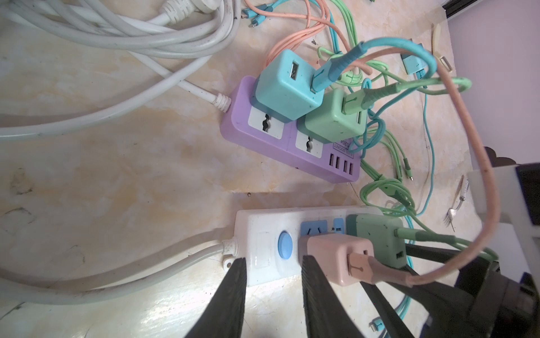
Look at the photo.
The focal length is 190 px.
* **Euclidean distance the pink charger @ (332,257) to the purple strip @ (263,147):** 9.8 cm
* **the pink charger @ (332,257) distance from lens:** 13.3 cm
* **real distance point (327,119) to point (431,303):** 13.0 cm
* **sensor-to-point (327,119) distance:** 14.8 cm
